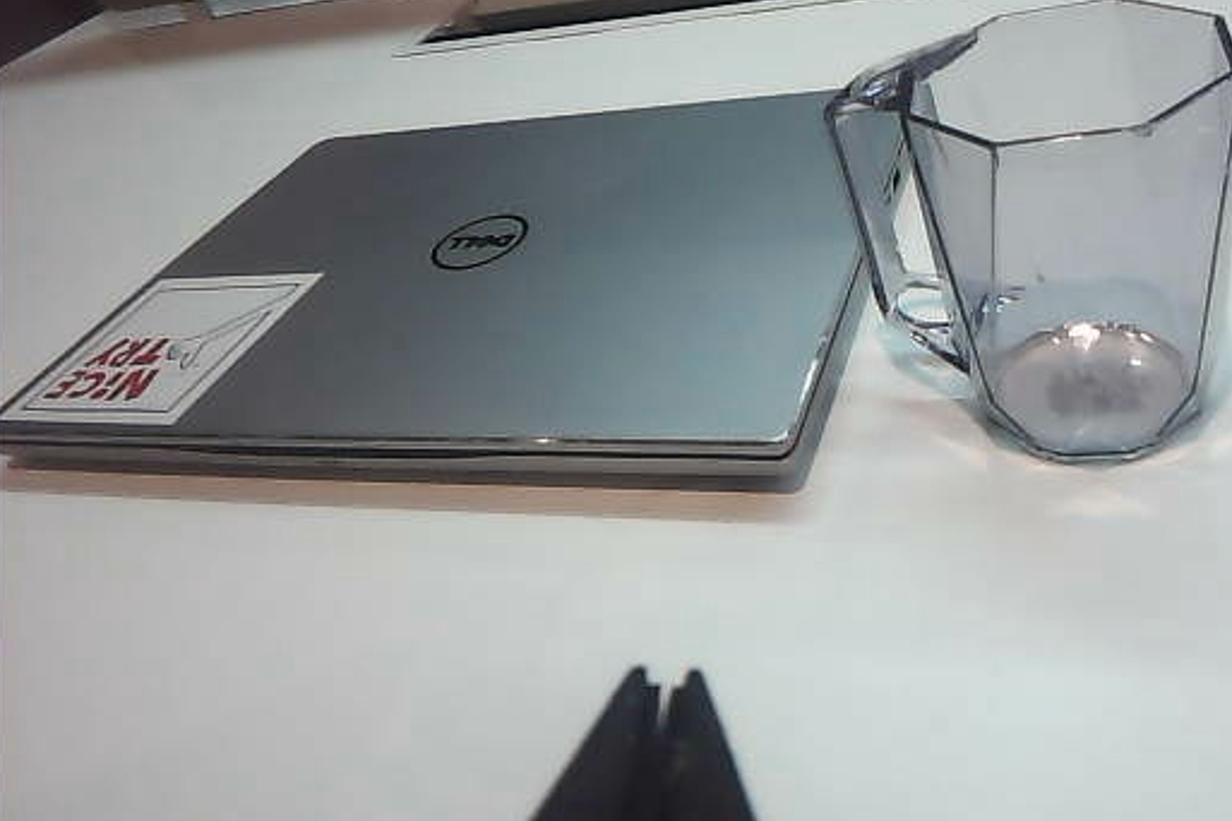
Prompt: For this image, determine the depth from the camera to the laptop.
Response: ~405 millimetres

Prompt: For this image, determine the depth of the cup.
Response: ~252 millimetres

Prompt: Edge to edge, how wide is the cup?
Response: ~98 millimetres

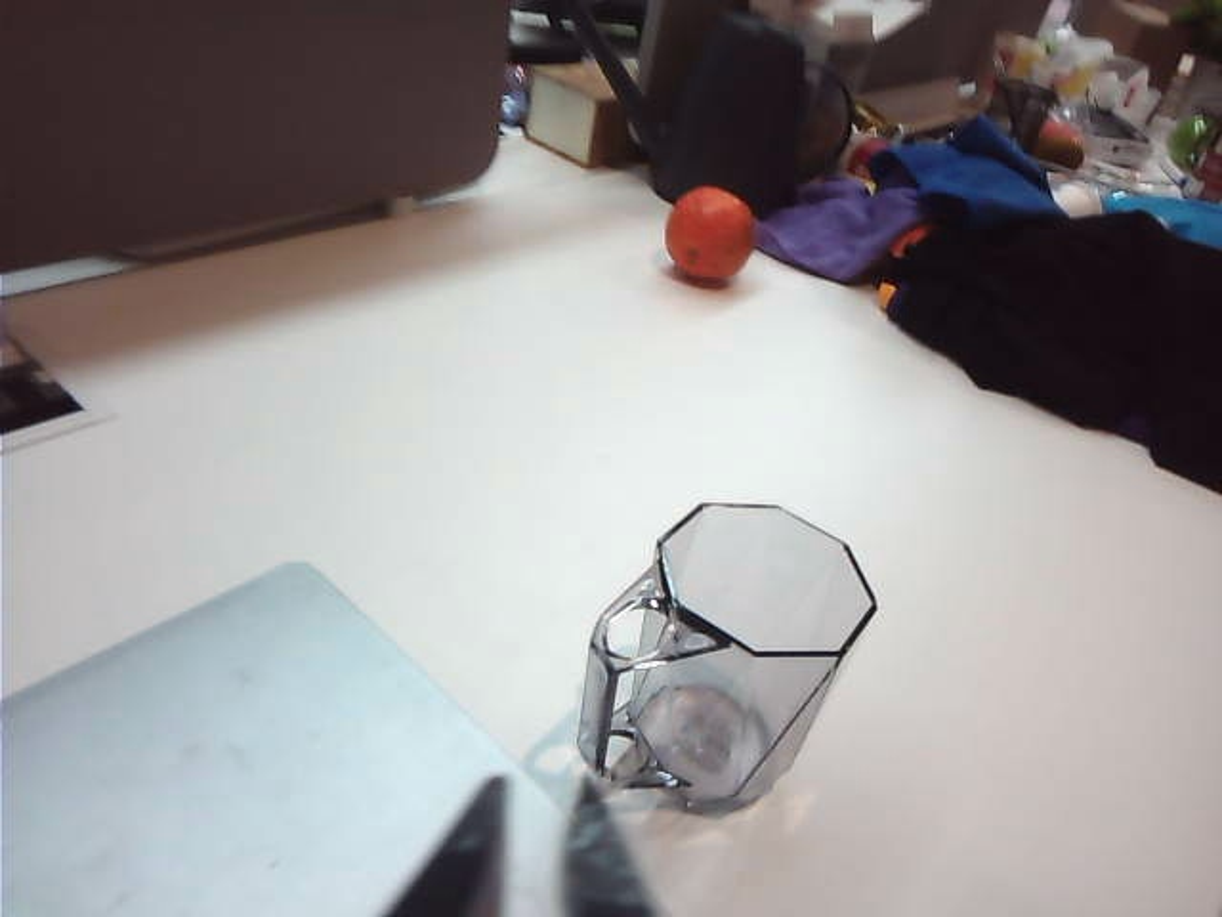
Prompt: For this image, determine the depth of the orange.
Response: ~710 millimetres

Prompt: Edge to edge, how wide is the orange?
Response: ~77 millimetres

